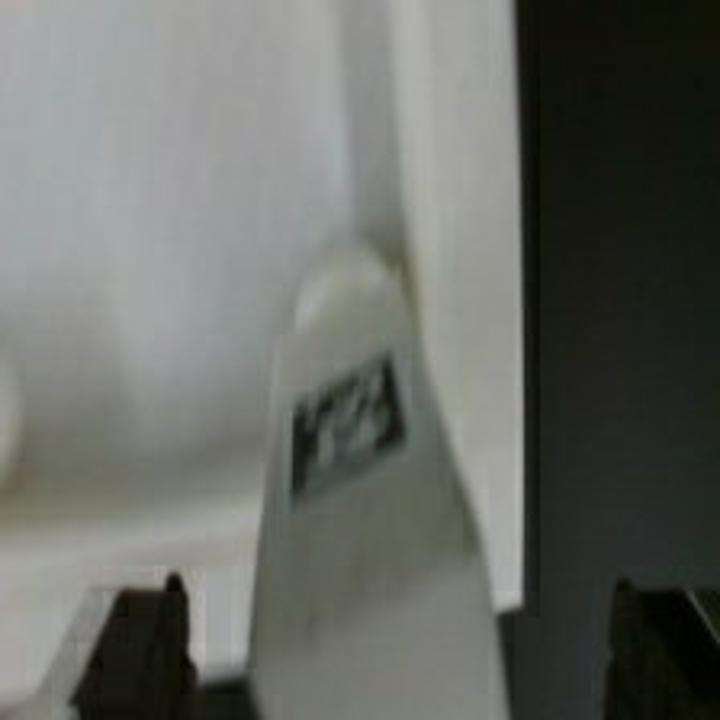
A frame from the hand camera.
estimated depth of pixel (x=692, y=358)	6.6 inches
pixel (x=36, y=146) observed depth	5.5 inches
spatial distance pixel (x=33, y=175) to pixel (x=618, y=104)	6.7 inches
